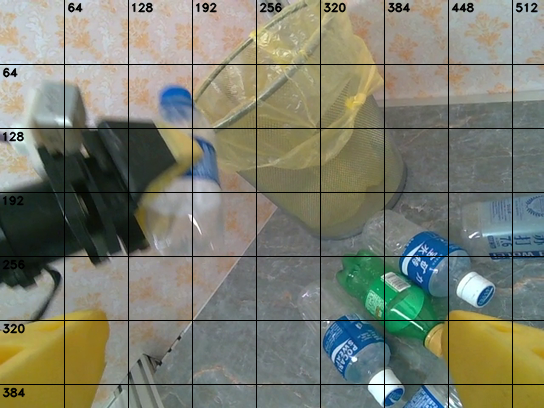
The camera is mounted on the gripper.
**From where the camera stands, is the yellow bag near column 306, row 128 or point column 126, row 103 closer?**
The yellow bag near column 306, row 128.

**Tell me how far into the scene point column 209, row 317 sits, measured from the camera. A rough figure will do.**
Approx. 25 inches.

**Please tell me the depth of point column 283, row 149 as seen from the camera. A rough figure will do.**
Approx. 15 inches.

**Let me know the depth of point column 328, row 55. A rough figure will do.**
Approx. 14 inches.

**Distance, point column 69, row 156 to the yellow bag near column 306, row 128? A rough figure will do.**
Approx. 9 inches.

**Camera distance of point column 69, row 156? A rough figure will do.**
Approx. 8 inches.

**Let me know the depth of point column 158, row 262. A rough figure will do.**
Approx. 26 inches.

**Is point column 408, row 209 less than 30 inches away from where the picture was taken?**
Yes.

